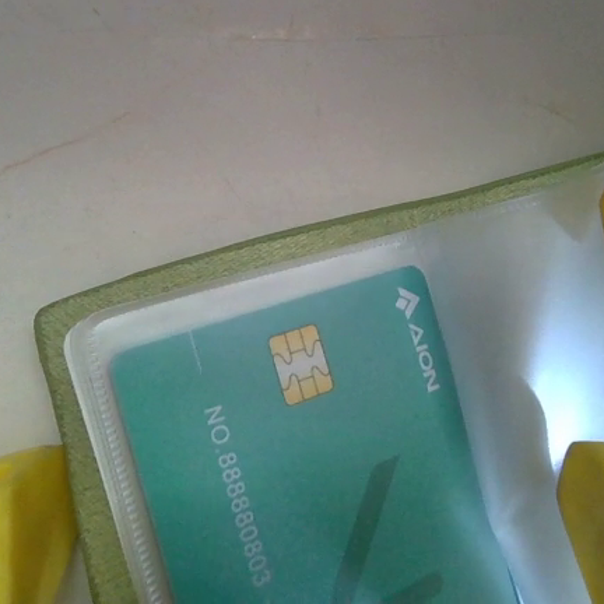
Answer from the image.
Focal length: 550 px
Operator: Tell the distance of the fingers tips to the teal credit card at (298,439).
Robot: 0.4 in
